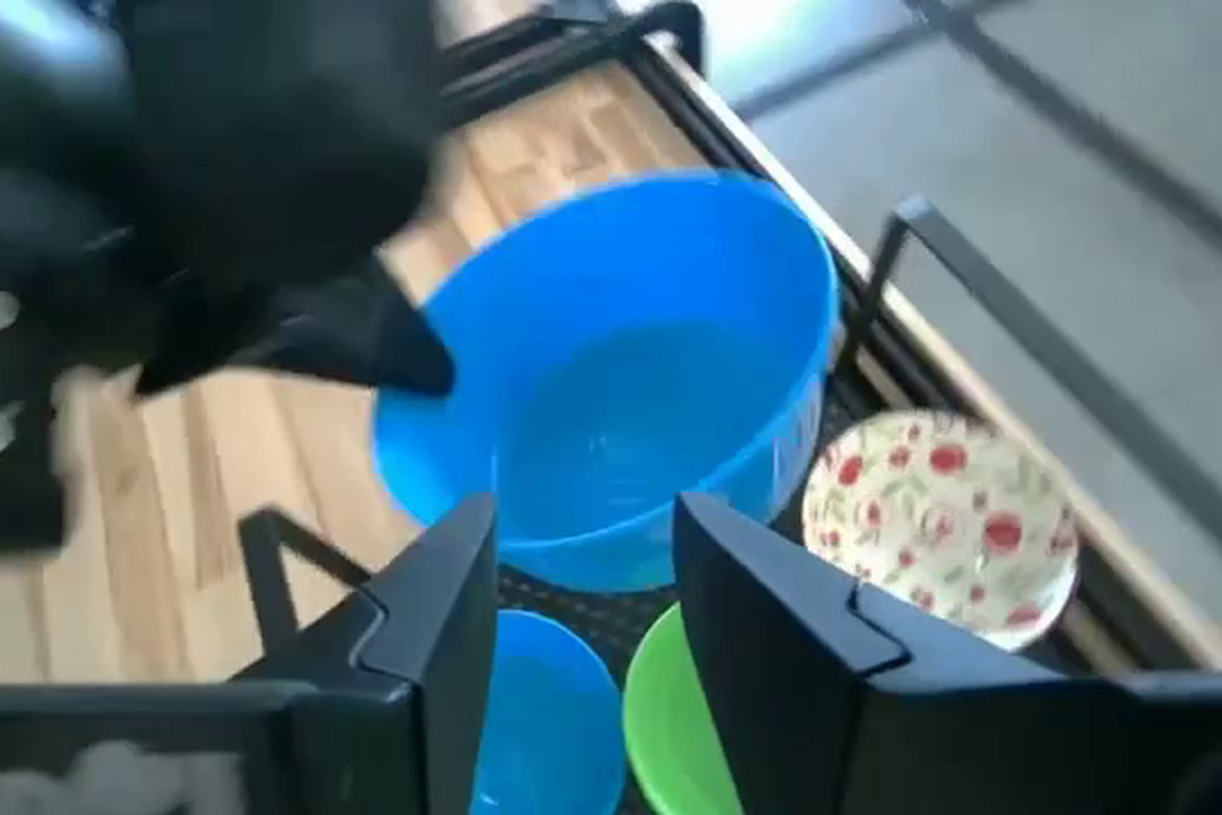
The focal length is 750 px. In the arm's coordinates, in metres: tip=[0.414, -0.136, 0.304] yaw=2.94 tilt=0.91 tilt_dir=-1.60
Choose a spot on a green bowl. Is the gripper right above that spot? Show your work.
Green bowl: at (661, 711)
Where the gripper would land: (688, 749)
Offset right in the image ≈ -0.011 m
Offset up in the image ≈ 0.016 m
Image right, in the arm's axes = (cos(yaw), sin(yaw)) = (cos(2.94), sin(2.94)) = (-0.980, 0.200)
Image up, in the arm's axes = (-sin(yaw), cos(yaw)) = (-0.200, -0.980)
Move = offset right · image right + offset up · image up = -0.011 · (-0.980, 0.200) + 0.016 · (-0.200, -0.980) = (0.008, -0.018) m
New position = tip + move = (0.414, -0.136) + (0.008, -0.018) = (0.422, -0.154) m
Length of the move = √(0.008² + (-0.018)²) = 0.01970 m
Lined up (within 0.02 m)? 0.01970 < 0.02, so yes
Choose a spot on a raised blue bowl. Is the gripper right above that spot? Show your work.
Raised blue bowl: at (604, 433)
Where the gripper would land: (688, 749)
Offset right in the image ≈ -0.009 m
Offset up in the image ≈ 0.064 m
Image right, in the arm's axes = (cos(yaw), sin(yaw)) = (cos(2.94), sin(2.94)) = (-0.980, 0.200)
Image up, in the arm's axes = (-sin(yaw), cos(yaw)) = (-0.200, -0.980)
Move = offset right · image right + offset up · image up = -0.009 · (-0.980, 0.200) + 0.064 · (-0.200, -0.980) = (-0.004, -0.065) m
New position = tip + move = (0.414, -0.136) + (-0.004, -0.065) = (0.410, -0.201) m
Length of the move = √((-0.004)² + (-0.065)²) = 0.065 m
Lined up (within 0.02 m)? 0.065 ≥ 0.02, so no
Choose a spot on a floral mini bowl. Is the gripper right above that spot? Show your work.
Floral mini bowl: at (938, 522)
Where the gripper would land: (688, 749)
Offset right in the image ≈ 0.140 m
Offset up in the image ≈ 0.105 m
Image right, in the arm's axes = (cos(yaw), sin(yaw)) = (cos(2.94), sin(2.94)) = (-0.980, 0.200)
Image up, in the arm's axes = (-sin(yaw), cos(yaw)) = (-0.200, -0.980)
Move = offset right · image right + offset up · image up = 0.140 · (-0.980, 0.200) + 0.105 · (-0.200, -0.980) = (-0.158, -0.075) m
New position = tip + move = (0.414, -0.136) + (-0.158, -0.075) = (0.256, -0.211) m
Length of the move = √((-0.158)² + (-0.075)²) = 0.175 m
Lined up (within 0.02 m)? 0.175 ≥ 0.02, so no
